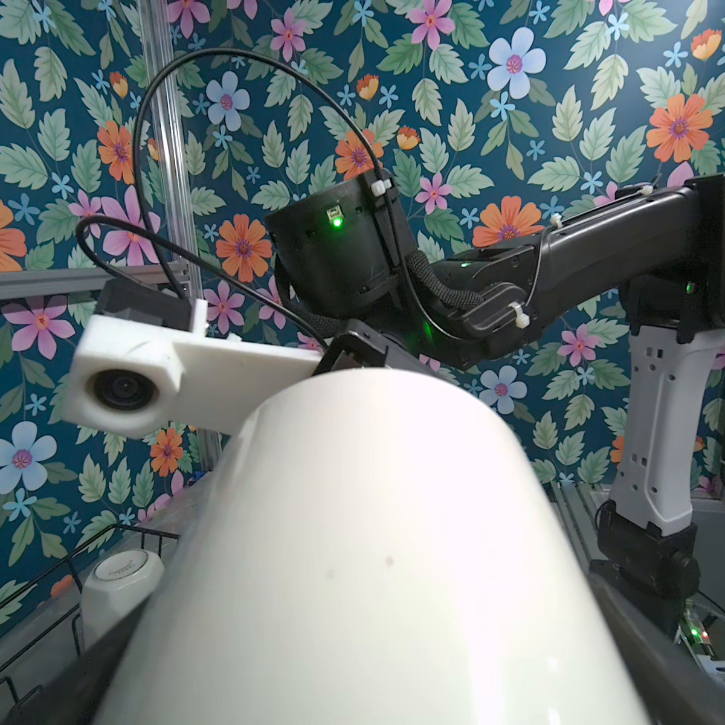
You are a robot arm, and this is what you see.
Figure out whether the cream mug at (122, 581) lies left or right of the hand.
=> The cream mug at (122, 581)? left.
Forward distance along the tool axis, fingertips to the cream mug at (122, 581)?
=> I'd say 20.1 centimetres.
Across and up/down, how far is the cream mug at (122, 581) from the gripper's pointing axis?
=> It's 24.7 centimetres left and 25.5 centimetres down in the gripper's frame.
